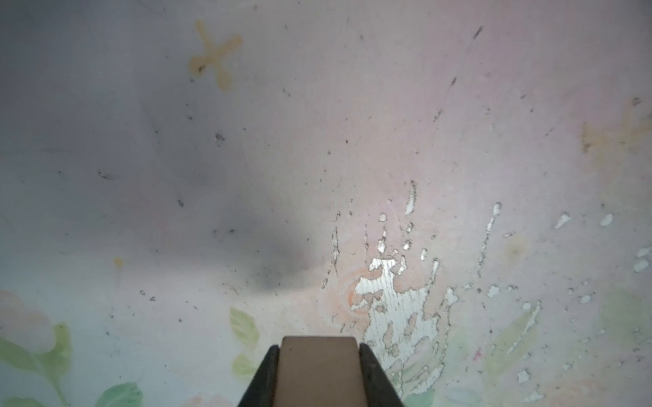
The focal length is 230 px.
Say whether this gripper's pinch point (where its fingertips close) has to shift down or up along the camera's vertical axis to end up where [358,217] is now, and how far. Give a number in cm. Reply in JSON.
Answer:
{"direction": "up", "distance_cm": 5.0}

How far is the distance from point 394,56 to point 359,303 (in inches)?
4.58

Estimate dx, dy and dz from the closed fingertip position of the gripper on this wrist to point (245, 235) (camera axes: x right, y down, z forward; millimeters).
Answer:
(-39, -42, 24)

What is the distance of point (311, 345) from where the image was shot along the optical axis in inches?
3.36

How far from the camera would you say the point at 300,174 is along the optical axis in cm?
10.9

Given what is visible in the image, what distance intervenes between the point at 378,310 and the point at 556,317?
0.109m

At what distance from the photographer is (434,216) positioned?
116mm

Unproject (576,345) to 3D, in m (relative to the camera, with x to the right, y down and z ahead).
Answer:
(0.167, 0.077, 0.146)

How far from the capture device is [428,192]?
0.367 ft

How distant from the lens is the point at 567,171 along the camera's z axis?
0.108 m

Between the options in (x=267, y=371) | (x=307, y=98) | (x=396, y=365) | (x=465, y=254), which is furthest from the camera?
(x=396, y=365)

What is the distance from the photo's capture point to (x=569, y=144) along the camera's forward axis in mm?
104

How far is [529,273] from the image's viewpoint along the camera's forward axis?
0.419 ft

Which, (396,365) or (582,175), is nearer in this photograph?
(582,175)

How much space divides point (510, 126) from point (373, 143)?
6.1 cm

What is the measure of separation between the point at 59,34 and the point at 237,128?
0.238 ft

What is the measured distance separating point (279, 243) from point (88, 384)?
17.0cm

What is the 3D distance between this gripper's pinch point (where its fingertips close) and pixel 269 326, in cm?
5.4

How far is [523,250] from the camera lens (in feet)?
0.403

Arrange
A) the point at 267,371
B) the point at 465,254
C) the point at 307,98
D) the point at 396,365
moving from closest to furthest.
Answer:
the point at 267,371 → the point at 307,98 → the point at 465,254 → the point at 396,365

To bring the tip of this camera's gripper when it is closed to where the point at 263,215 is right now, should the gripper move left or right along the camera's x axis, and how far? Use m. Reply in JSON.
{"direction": "left", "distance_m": 0.028}

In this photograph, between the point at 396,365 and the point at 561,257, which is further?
the point at 396,365

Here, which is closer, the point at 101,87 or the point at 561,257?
the point at 101,87

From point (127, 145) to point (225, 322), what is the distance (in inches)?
3.98

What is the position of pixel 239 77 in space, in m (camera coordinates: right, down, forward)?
(-0.033, -0.055, 0.095)

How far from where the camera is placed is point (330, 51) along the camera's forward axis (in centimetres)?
9.2

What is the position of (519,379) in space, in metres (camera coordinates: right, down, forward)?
(0.139, 0.104, 0.157)
